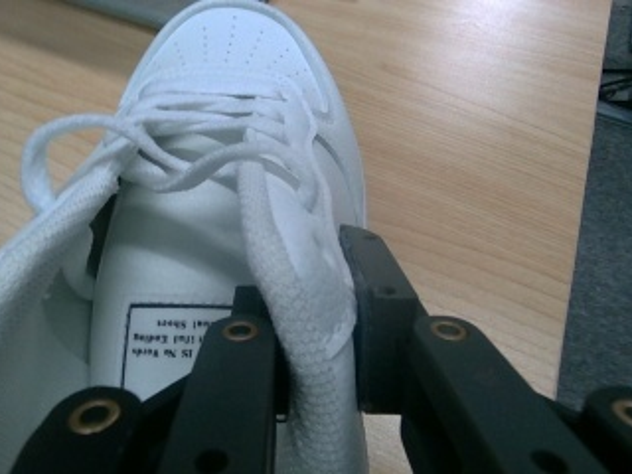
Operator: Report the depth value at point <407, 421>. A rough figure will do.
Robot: Approx. 3 in.
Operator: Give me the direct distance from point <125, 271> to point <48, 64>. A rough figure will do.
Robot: Approx. 8 in.
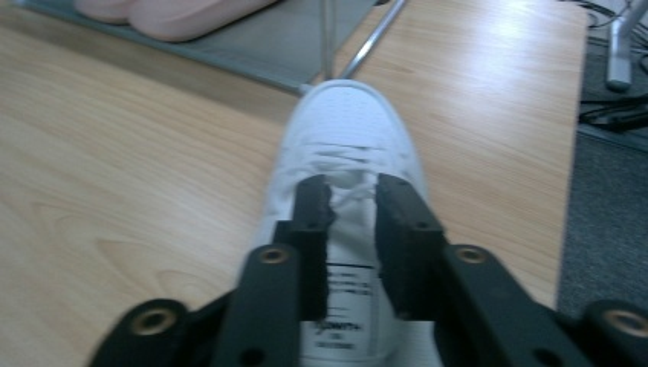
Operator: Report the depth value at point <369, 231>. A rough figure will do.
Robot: Approx. 6 in.
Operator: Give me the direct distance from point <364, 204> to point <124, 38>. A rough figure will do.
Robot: Approx. 15 in.
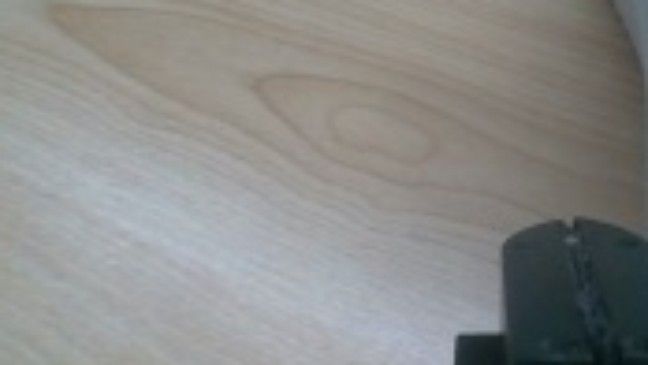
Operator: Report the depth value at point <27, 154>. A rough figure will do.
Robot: Approx. 8 in.
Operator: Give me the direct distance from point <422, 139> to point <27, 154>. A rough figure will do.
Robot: Approx. 3 in.
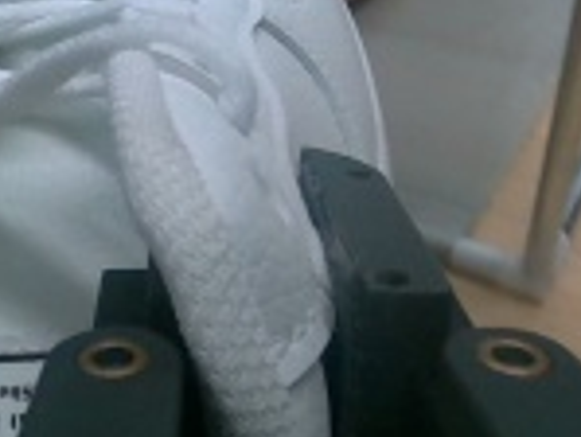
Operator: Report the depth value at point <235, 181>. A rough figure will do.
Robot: Approx. 4 in.
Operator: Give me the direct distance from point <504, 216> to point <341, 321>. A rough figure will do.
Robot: Approx. 11 in.
